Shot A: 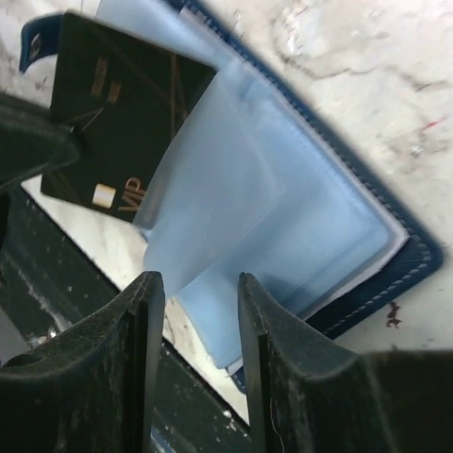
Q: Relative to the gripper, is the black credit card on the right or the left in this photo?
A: left
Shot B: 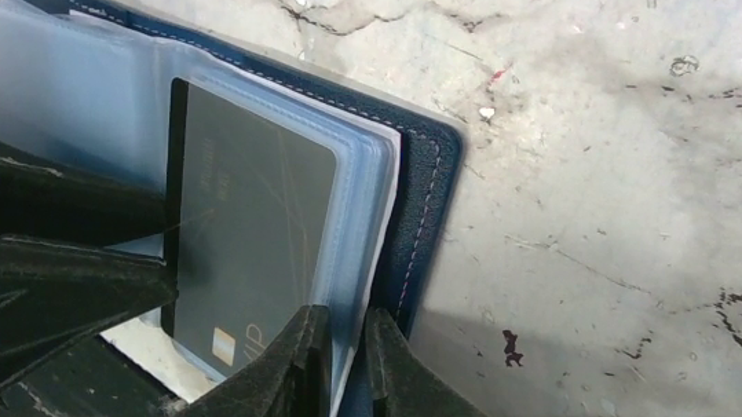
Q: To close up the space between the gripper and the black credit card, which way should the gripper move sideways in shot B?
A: left
